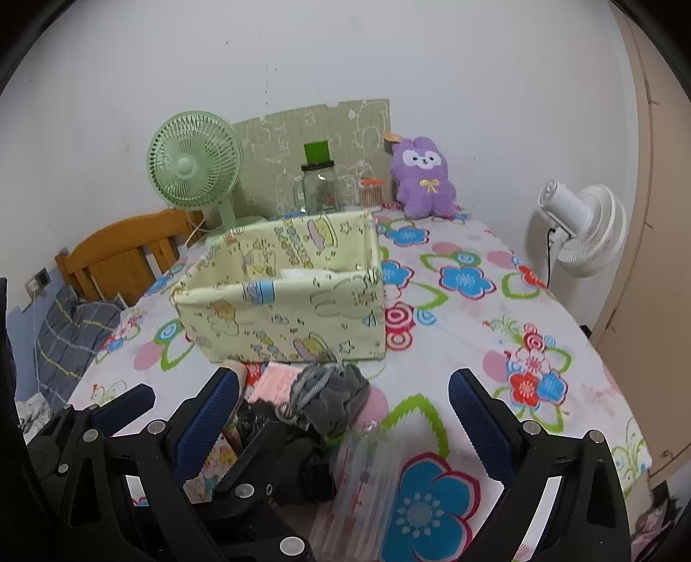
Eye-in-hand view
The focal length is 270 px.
**Which lies at a shorter distance from the camera: the surface at (304,311) or the grey corded pouch seen at (333,402)?**
The grey corded pouch seen at (333,402).

**Looking at this photo, what's the depth of the surface at (385,216)?**
57.0 cm.

**If I drew a straight line from the grey corded pouch seen at (333,402) to the yellow cartoon-print fabric basket seen at (281,311), how long would it be?**
8.5 cm.

**Is it the case that the surface at (542,249) is closer to the camera than the yellow cartoon-print fabric basket seen at (281,311)? Write 1 for yes and 0 for no.**
0

**how far away is the surface at (296,257) from the camera in this shot**
34.3 cm.

**Distance of the surface at (560,211) from the lens?**
48.6 cm.

